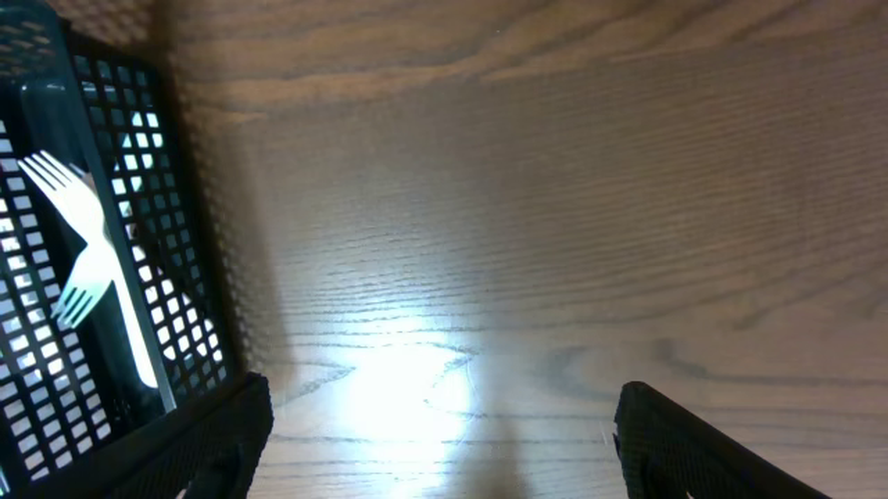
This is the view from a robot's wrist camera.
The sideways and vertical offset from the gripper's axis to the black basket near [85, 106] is 171 mm left and 44 mm up.
